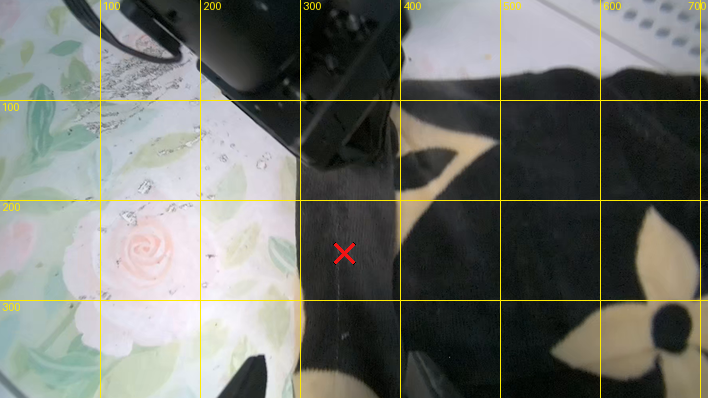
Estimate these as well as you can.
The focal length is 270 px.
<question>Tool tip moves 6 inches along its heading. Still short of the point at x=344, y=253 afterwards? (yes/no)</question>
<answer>No</answer>
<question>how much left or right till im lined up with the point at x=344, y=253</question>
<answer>Right: 0.4 inches</answer>
